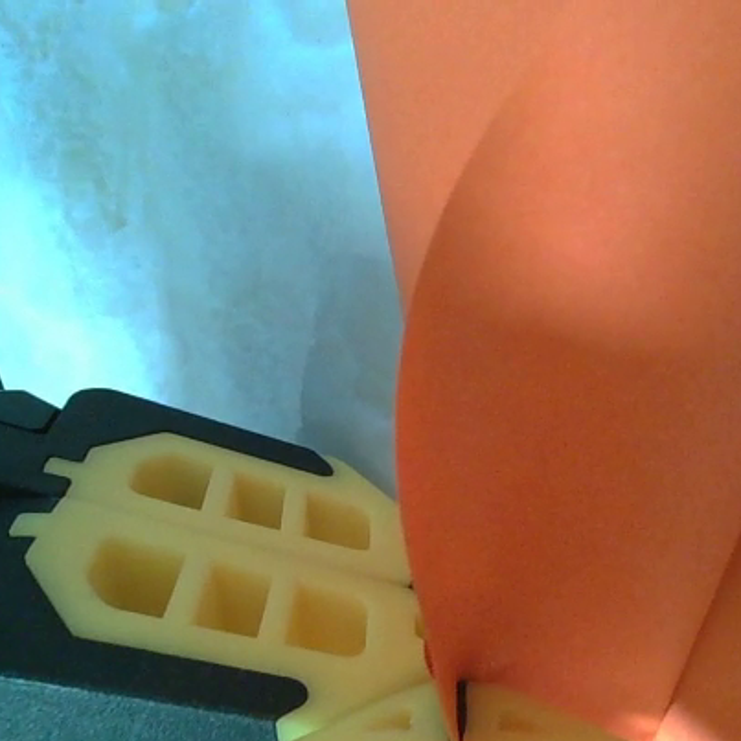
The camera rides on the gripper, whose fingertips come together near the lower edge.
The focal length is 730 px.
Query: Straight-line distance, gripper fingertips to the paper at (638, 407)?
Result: The paper at (638, 407) is 5 cm away.
